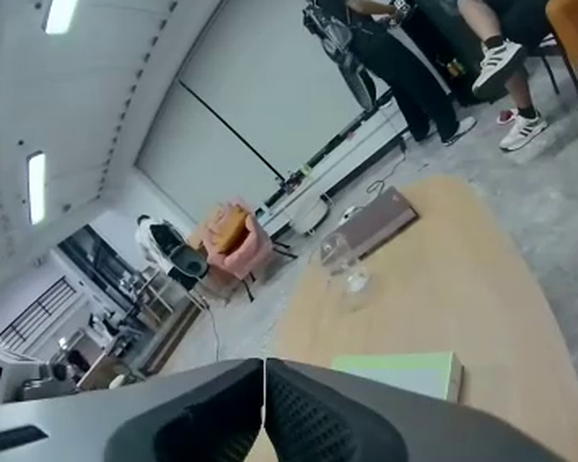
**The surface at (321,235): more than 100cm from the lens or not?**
Yes

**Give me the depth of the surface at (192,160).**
351cm

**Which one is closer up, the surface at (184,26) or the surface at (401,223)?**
The surface at (401,223)

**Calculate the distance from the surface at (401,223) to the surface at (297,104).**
279cm

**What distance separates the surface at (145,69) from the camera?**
272cm

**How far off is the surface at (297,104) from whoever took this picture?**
283cm

